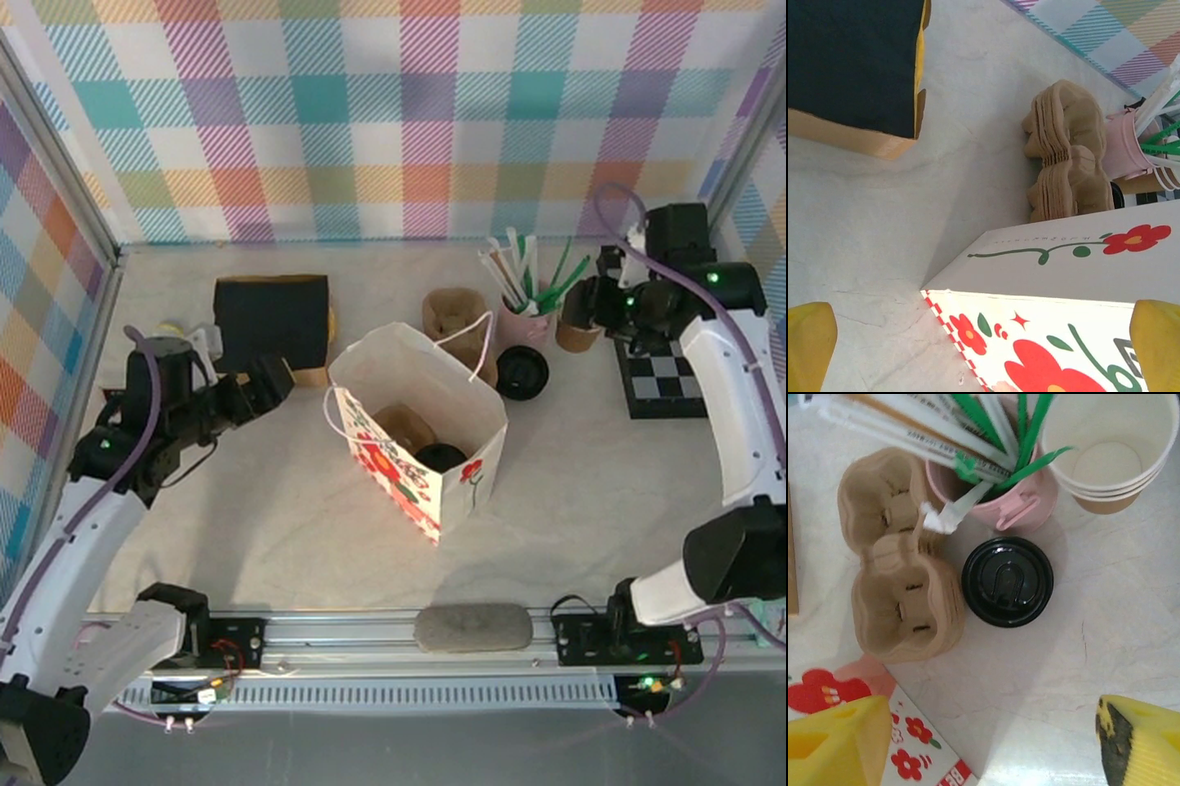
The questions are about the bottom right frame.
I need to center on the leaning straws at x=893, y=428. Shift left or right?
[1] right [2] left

[2] left

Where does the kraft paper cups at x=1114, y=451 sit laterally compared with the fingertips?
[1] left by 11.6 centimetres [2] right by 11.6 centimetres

[2] right by 11.6 centimetres

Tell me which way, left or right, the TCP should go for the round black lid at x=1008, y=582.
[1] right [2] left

[1] right

